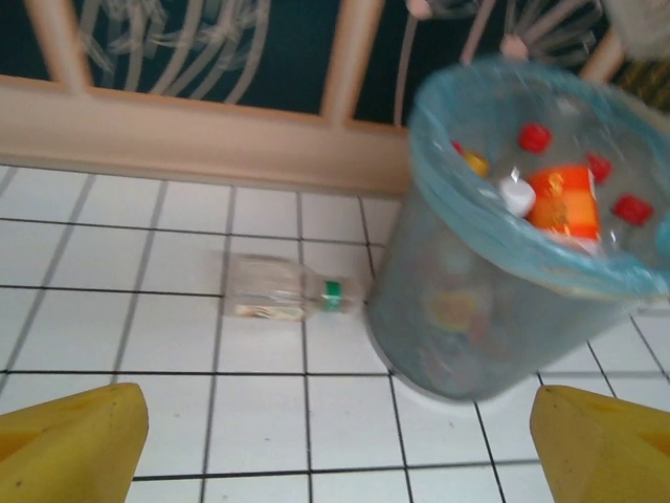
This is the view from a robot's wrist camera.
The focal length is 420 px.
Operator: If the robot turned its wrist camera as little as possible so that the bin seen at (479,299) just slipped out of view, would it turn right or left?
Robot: left
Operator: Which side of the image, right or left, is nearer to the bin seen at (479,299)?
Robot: right
